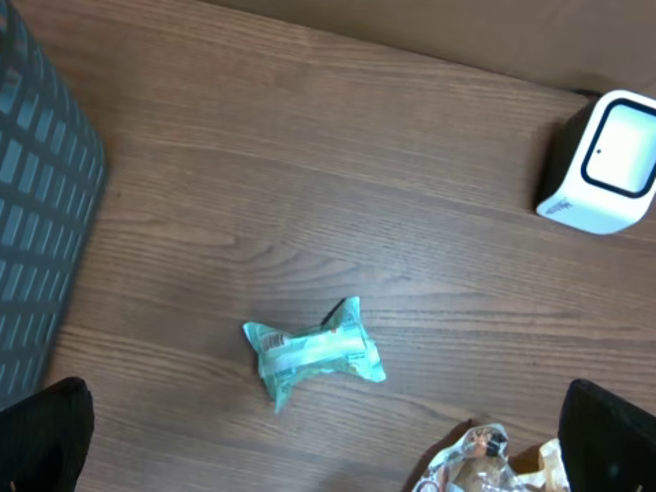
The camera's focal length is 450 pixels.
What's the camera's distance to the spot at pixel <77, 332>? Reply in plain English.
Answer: The camera sees the spot at pixel <77, 332> at a depth of 43.1 centimetres.
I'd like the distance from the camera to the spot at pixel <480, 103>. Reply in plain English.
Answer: In camera coordinates, the spot at pixel <480, 103> has a depth of 50.8 centimetres.
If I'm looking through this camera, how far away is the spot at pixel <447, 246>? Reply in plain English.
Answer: From the lens, the spot at pixel <447, 246> is about 47.8 centimetres away.
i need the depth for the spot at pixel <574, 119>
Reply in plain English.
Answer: The depth of the spot at pixel <574, 119> is 47.0 centimetres.
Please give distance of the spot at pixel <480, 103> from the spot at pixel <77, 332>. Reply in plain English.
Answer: The 3D distance between the spot at pixel <480, 103> and the spot at pixel <77, 332> comes to 49.5 centimetres.
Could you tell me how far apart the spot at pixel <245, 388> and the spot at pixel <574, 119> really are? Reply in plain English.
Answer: The actual distance between the spot at pixel <245, 388> and the spot at pixel <574, 119> is close to 44.0 centimetres.
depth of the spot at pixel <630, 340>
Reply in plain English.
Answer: The spot at pixel <630, 340> sits 48.0 centimetres from the camera.
